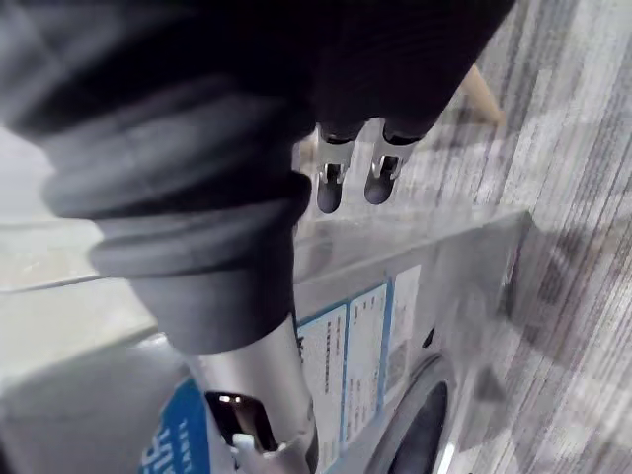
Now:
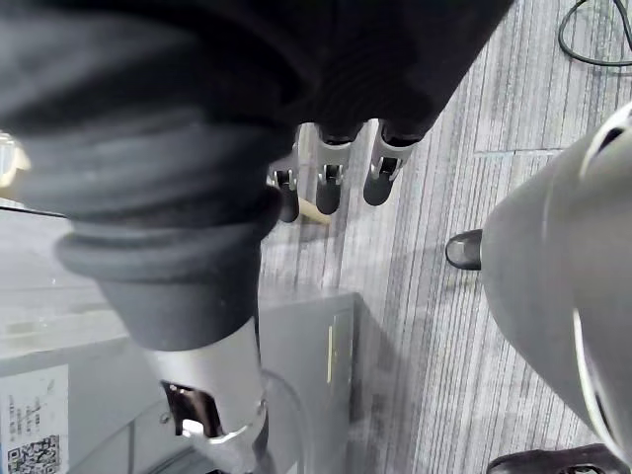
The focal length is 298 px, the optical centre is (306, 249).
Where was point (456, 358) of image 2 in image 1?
out of view
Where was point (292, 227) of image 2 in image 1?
[442, 128]
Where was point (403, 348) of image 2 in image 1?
[579, 276]
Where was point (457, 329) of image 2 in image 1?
out of view
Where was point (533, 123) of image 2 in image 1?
out of view
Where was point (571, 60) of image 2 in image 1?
out of view
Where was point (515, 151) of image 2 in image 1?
out of view
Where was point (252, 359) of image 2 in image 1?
on the gripper
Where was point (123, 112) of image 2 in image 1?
on the gripper
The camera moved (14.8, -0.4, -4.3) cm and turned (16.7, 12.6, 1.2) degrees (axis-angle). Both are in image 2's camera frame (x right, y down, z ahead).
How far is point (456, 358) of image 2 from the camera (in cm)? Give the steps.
Same point in image 1: out of view, so can't triangulate
Depth by eye ≈ 53.1 cm
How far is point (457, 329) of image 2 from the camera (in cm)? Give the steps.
Same point in image 1: out of view, so can't triangulate
Depth by eye ≈ 53.1 cm
